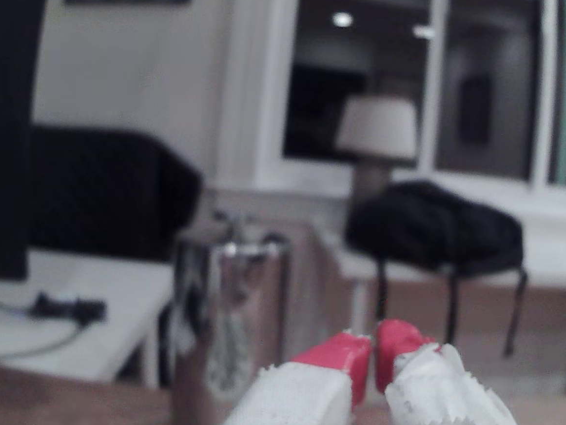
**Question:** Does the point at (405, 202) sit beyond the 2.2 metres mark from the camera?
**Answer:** No

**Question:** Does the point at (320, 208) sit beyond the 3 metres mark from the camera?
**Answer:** No

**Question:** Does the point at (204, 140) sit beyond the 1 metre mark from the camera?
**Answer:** Yes

